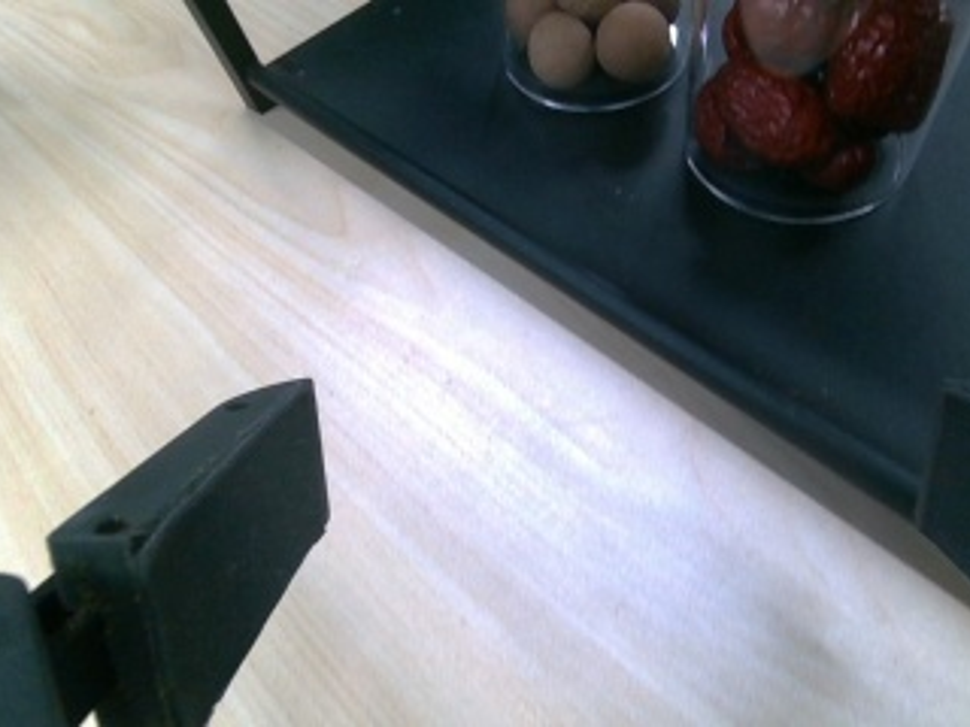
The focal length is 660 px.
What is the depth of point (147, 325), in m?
0.192
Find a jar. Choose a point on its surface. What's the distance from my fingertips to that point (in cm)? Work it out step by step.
Where the fingertips would meet: at (614, 401), depth ~ 11.2 cm
Jar: at (819, 74), depth ~ 15.3 cm
Ahead = object depth - fingertip depth = 15.3 - 11.2 = 4.1 cm
Right of the fingertips ~ 5.1 cm
Down from the fingertips ~ -7.4 cm
Straight-line distance = sqrt(ahead**2 + right**2 + down**2) = sqrt(4.1**2 + 5.1**2 + (-7.4)**2) = 9.9 cm
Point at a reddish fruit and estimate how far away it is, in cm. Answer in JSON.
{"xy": [886, 62], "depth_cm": 14.3}
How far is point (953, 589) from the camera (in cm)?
13.4
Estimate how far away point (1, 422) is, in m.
0.178
